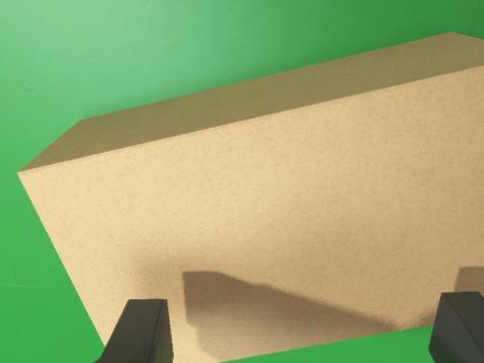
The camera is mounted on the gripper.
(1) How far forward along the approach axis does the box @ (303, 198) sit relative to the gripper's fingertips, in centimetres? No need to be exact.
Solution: 2 cm
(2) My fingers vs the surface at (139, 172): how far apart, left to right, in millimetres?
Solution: left: 47 mm
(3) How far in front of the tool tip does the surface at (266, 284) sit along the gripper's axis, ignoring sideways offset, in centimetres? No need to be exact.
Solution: 2 cm
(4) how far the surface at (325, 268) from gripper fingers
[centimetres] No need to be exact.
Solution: 2 cm
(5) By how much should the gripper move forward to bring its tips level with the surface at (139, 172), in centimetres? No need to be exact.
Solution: 2 cm
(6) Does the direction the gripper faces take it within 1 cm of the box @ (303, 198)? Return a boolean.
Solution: false
